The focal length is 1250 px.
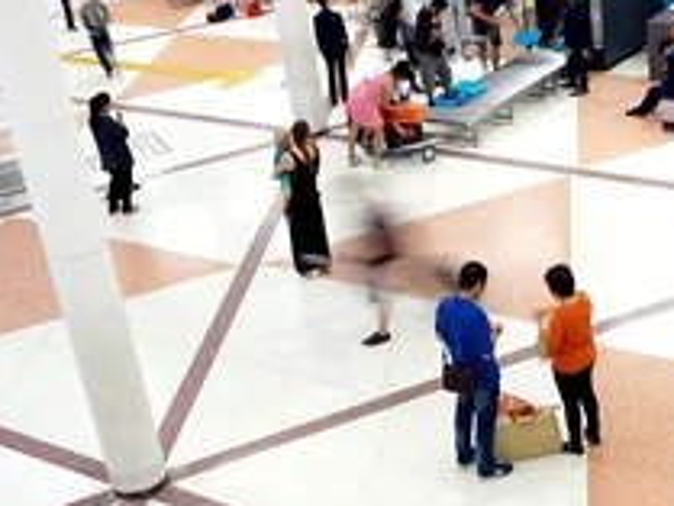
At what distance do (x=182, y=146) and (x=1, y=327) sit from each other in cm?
450

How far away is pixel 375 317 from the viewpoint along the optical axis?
10128mm

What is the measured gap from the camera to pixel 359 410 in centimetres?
880

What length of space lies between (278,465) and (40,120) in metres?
2.68

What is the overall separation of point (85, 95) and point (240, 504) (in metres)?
10.9

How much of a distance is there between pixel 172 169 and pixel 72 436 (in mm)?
5653

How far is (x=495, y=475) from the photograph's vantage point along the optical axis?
7.82 metres

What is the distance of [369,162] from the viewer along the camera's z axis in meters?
13.7

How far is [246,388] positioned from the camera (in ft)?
30.8

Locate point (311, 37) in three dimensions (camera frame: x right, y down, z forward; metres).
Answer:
(-0.26, -2.44, 14.51)

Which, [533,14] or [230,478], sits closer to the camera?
[230,478]

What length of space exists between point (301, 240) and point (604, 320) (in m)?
2.77

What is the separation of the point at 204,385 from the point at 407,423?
1.76 metres

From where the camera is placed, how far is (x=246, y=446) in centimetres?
864

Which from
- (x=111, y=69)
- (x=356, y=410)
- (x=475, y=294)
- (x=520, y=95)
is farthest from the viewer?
(x=111, y=69)

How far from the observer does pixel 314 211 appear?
10.7 meters

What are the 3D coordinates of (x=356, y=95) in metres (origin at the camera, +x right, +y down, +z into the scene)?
(0.23, -1.65, 13.33)

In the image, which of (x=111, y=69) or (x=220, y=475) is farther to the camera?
(x=111, y=69)

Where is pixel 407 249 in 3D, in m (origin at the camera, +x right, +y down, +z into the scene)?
(0.65, -0.03, 11.39)

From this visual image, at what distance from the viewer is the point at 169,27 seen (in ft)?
68.8

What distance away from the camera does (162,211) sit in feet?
43.2

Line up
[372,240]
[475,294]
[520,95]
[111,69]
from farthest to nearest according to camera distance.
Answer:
1. [111,69]
2. [520,95]
3. [372,240]
4. [475,294]

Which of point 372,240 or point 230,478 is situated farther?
point 372,240
